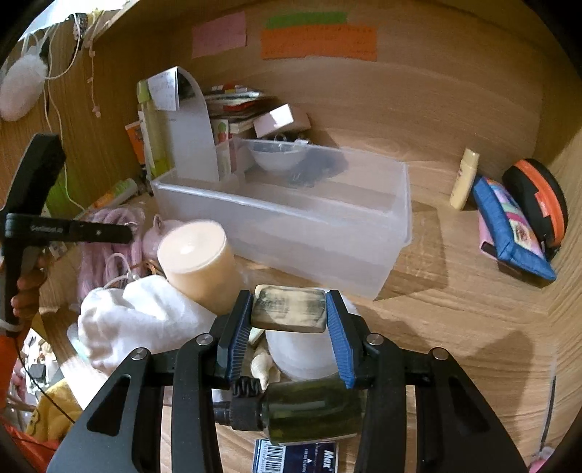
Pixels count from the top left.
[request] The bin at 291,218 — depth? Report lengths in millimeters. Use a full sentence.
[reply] The bin at 291,218 lies at roughly 160 mm from the camera.
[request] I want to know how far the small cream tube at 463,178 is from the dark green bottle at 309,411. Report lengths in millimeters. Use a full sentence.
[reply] The dark green bottle at 309,411 lies at a distance from the small cream tube at 463,178 of about 357 mm.
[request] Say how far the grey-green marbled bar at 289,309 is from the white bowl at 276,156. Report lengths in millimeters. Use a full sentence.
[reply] The segment joining the grey-green marbled bar at 289,309 and the white bowl at 276,156 has a length of 255 mm.
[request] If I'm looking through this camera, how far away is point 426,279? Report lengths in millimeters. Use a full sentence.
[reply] The camera sees point 426,279 at a depth of 194 mm.
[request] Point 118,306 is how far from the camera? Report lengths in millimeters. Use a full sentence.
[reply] Point 118,306 is at a depth of 108 mm.
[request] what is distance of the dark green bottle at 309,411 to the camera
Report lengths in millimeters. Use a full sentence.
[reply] Looking through the camera, the dark green bottle at 309,411 is about 91 mm away.
